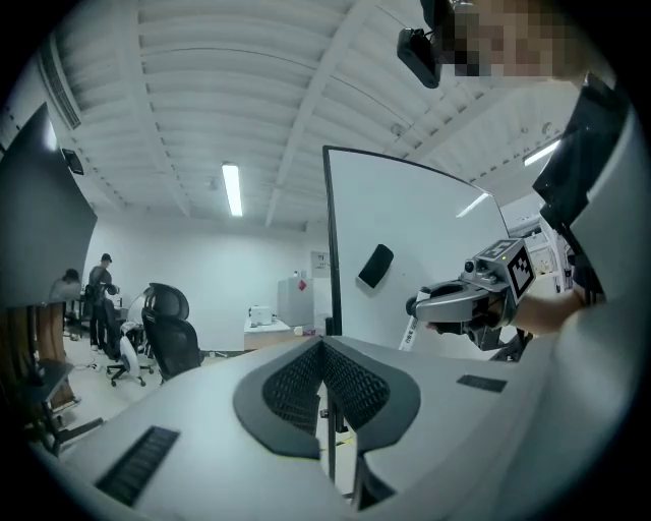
less depth (pixel (197,298) vs pixel (220,129)) ... Pixel (220,129)
pixel (268,302) → pixel (258,235) length ... 143 centimetres
pixel (381,249) or pixel (258,235) farther away ... Pixel (258,235)
depth of pixel (460,266) ... 46 centimetres
pixel (387,121) range from camera ... 131 centimetres
Euclidean pixel (381,249)–pixel (197,298) ... 329 centimetres
pixel (268,302) camera range ... 290 centimetres
